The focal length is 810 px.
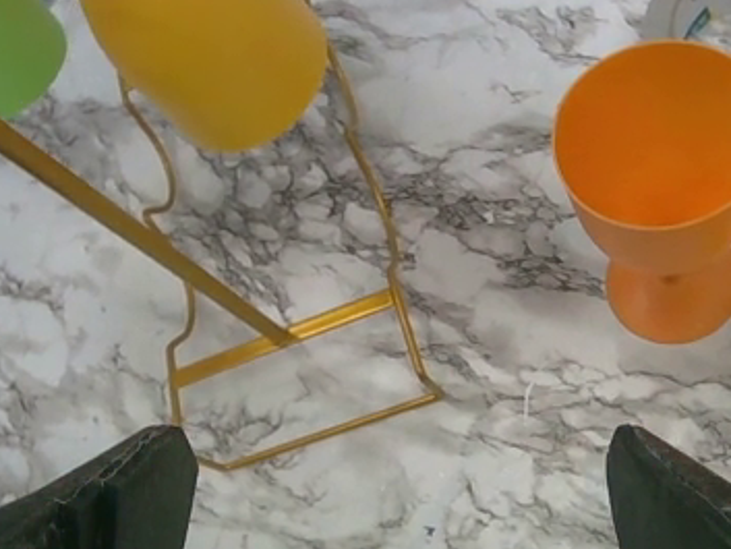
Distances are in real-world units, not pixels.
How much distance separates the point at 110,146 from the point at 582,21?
0.368 m

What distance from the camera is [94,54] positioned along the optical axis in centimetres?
70.3

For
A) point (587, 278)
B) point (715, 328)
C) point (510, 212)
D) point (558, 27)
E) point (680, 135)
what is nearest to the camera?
point (680, 135)

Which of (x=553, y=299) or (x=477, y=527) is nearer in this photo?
(x=477, y=527)

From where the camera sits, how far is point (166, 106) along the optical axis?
0.352 meters

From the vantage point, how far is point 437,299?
50.6cm

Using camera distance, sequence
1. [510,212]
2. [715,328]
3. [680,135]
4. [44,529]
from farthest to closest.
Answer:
[510,212], [715,328], [680,135], [44,529]

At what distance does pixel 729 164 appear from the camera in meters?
0.355

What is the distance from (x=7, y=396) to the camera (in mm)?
611

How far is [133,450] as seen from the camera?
0.422 ft

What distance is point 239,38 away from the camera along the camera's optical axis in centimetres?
33.1

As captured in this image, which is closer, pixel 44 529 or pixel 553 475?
pixel 44 529

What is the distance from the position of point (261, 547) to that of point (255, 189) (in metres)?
0.248

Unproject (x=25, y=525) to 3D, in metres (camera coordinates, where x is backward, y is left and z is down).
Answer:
(-0.097, 0.040, 0.030)

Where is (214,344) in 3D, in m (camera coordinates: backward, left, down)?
(-0.557, 0.101, 0.049)

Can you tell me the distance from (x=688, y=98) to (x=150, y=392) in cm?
39.2

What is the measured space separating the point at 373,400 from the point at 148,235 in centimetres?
19.5

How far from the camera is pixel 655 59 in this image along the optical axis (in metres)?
0.336

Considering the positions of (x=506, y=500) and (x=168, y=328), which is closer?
(x=506, y=500)

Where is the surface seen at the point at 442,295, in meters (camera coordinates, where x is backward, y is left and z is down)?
(-0.506, -0.048, 0.014)

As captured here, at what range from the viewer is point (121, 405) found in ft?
1.866

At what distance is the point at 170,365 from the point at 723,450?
357 mm

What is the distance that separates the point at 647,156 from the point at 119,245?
397 millimetres
